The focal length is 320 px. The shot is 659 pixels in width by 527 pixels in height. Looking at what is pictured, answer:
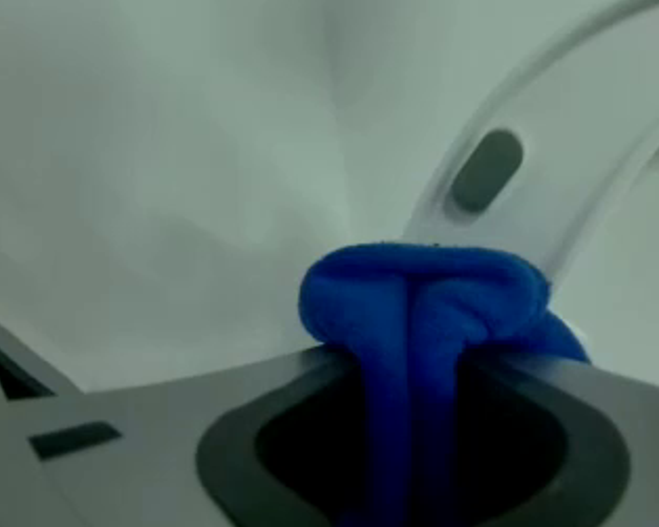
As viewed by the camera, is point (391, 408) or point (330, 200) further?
point (330, 200)

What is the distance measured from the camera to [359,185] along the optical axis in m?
0.613

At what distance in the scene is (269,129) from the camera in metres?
0.504

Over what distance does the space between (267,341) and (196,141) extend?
39.8 centimetres

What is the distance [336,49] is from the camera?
0.484 meters

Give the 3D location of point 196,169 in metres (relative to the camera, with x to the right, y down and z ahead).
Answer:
(-0.200, -0.130, 0.456)

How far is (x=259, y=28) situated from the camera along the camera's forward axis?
415mm

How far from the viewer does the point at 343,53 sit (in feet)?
1.569

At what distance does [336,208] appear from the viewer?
0.663 m

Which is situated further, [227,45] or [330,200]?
[330,200]

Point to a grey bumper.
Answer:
(485, 169)

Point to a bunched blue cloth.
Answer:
[422, 322]

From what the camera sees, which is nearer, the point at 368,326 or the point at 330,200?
the point at 368,326

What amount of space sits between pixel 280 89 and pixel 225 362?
0.493 m

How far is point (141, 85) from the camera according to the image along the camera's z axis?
1.184 feet

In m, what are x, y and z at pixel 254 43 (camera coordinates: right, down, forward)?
(-0.133, -0.328, 0.423)

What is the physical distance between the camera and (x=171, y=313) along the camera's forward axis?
1.685ft

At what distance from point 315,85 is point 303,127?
0.265 feet

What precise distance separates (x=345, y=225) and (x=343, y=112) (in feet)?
0.807
